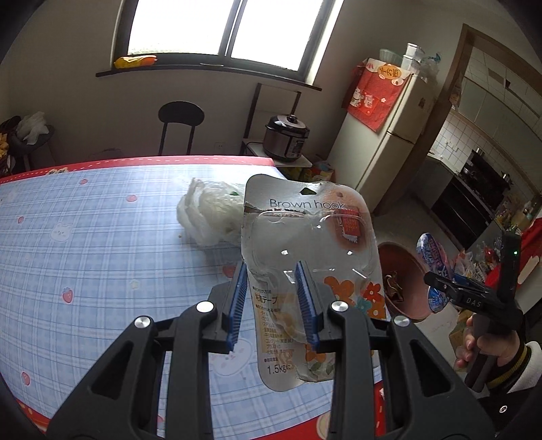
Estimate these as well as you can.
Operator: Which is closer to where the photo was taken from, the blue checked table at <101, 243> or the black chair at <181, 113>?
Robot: blue checked table
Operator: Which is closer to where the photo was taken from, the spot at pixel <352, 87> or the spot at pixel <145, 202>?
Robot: spot at pixel <145, 202>
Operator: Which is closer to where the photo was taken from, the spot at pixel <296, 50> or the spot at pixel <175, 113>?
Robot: spot at pixel <175, 113>
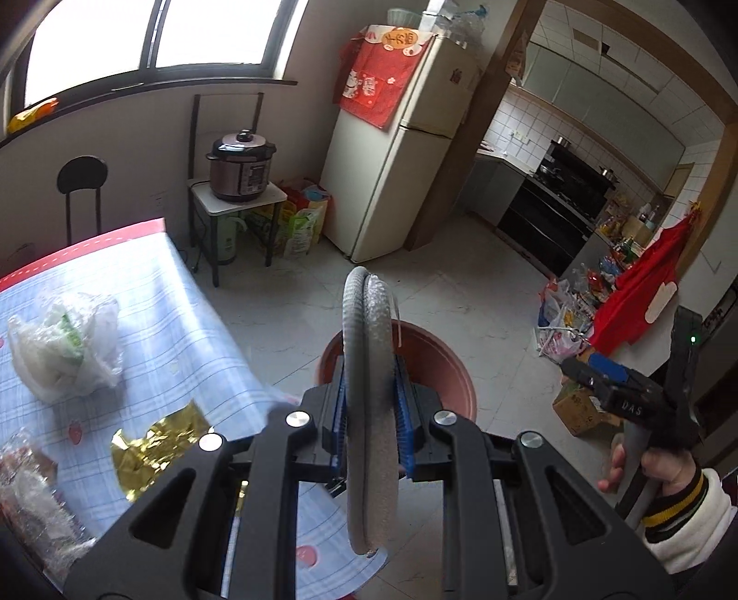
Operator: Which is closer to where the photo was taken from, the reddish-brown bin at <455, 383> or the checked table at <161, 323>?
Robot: checked table
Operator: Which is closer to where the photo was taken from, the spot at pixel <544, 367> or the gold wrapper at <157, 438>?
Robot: gold wrapper at <157, 438>
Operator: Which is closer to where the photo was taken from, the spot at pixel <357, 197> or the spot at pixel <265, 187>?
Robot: spot at pixel <265, 187>
